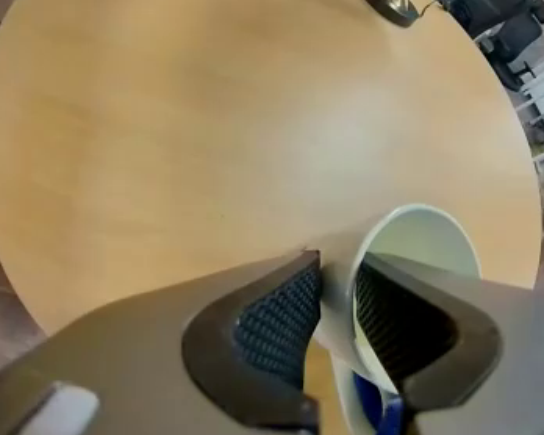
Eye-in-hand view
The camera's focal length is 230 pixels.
Under 21 in from the camera, the surface at 491,208?
Yes.
How far is the surface at 254,160 from where the picture was taken? Use inches.
7.1 in.
The surface at 375,169 is how far from the camera? Use inches.
8.3 in.
